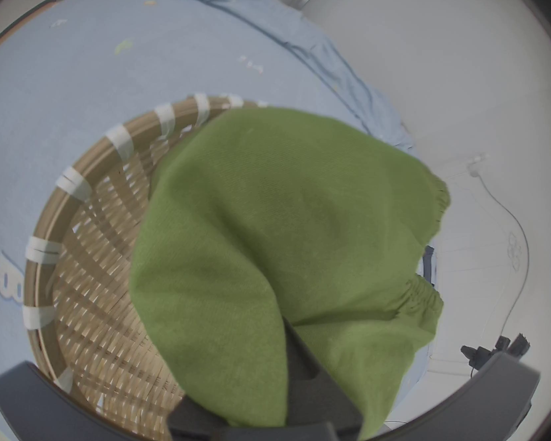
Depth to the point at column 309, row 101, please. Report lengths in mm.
around 299 mm

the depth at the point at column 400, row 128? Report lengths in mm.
around 584 mm

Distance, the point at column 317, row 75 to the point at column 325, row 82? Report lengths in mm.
around 30 mm

